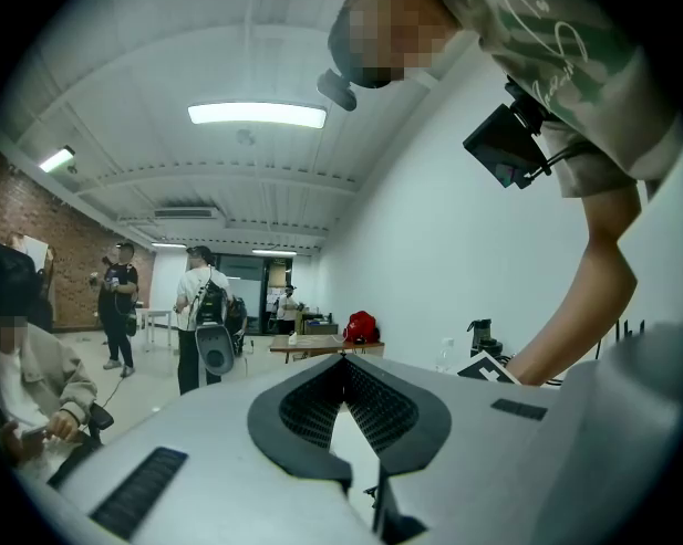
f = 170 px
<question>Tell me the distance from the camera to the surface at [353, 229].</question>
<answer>2.52 m</answer>
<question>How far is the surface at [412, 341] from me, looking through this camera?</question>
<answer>1.14 m</answer>
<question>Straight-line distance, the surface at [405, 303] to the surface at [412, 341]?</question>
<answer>0.30 m</answer>
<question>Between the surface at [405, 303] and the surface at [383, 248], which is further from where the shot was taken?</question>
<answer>the surface at [383, 248]</answer>
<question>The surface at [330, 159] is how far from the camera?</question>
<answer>2.01 m</answer>
